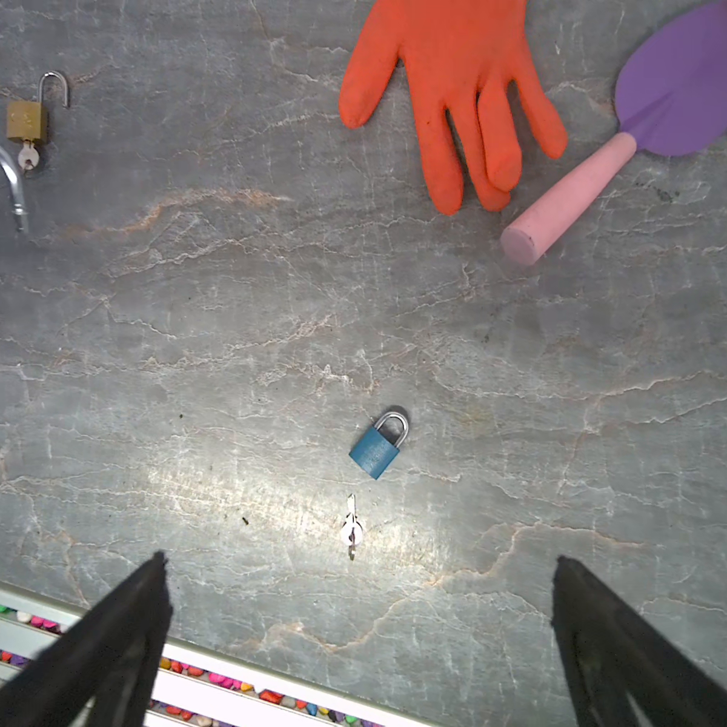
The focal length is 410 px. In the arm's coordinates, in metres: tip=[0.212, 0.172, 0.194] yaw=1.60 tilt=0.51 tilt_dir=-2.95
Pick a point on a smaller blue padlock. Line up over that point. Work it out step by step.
Smaller blue padlock: pixel (375, 450)
Going straight down, the gripper lands at: (378, 442)
Gap right in the image: about -0.002 m
Gap up in the image: about -0.005 m
Image right, in the arm's axes = (cos(yaw), sin(yaw)) = (cos(1.60), sin(1.60)) = (-0.029, 1.000)
Image up, in the arm's axes = (-sin(yaw), cos(yaw)) = (-1.000, -0.029)
Move = gap right * image right + gap up * image up = -0.002 * (-0.029, 1.000) + (-0.005) * (-1.000, -0.029) = (0.005, -0.002) m
New position = tip + move = (0.212, 0.172) + (0.005, -0.002) = (0.217, 0.170) m
Length of the move = sqrt(0.005^2 + (-0.002)^2) = 0.005 m
Lined up before the move (within 0.02 m)? 0.005 < 0.02, so yes
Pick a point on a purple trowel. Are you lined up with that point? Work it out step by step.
Purple trowel: pixel (690, 79)
Going straight down, the gripper lands at: (378, 442)
Gap right in the image: about 0.194 m
Gap up in the image: about 0.213 m
Image right, in the arm's axes = (cos(yaw), sin(yaw)) = (cos(1.60), sin(1.60)) = (-0.029, 1.000)
Image up, in the arm's axes = (-sin(yaw), cos(yaw)) = (-1.000, -0.029)
Move = gap right * image right + gap up * image up = 0.194 * (-0.029, 1.000) + 0.213 * (-1.000, -0.029) = (-0.219, 0.188) m
New position = tip + move = (0.212, 0.172) + (-0.219, 0.188) = (-0.007, 0.360) m
Length of the move = sqrt((-0.219)^2 + 0.188^2) = 0.289 m
Lined up (within 0.02 m)? 0.289 >= 0.02, so no
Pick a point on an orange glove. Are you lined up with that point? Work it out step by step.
Orange glove: pixel (460, 41)
Going straight down, the gripper lands at: (378, 442)
Gap right in the image: about 0.052 m
Gap up in the image: about 0.236 m
Image right, in the arm's axes = (cos(yaw), sin(yaw)) = (cos(1.60), sin(1.60)) = (-0.029, 1.000)
Image up, in the arm's axes = (-sin(yaw), cos(yaw)) = (-1.000, -0.029)
Move = gap right * image right + gap up * image up = 0.052 * (-0.029, 1.000) + 0.236 * (-1.000, -0.029) = (-0.238, 0.045) m
New position = tip + move = (0.212, 0.172) + (-0.238, 0.045) = (-0.026, 0.217) m
Length of the move = sqrt((-0.238)^2 + 0.045^2) = 0.242 m
Lined up (within 0.02 m)? 0.242 >= 0.02, so no
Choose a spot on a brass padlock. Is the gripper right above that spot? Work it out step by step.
Brass padlock: pixel (23, 112)
Going straight down, the gripper lands at: (378, 442)
Gap right in the image: about -0.251 m
Gap up in the image: about 0.214 m
Image right, in the arm's axes = (cos(yaw), sin(yaw)) = (cos(1.60), sin(1.60)) = (-0.029, 1.000)
Image up, in the arm's axes = (-sin(yaw), cos(yaw)) = (-1.000, -0.029)
Move = gap right * image right + gap up * image up = -0.251 * (-0.029, 1.000) + 0.214 * (-1.000, -0.029) = (-0.207, -0.257) m
New position = tip + move = (0.212, 0.172) + (-0.207, -0.257) = (0.005, -0.085) m
Length of the move = sqrt((-0.207)^2 + (-0.257)^2) = 0.330 m
Lined up (within 0.02 m)? 0.330 >= 0.02, so no
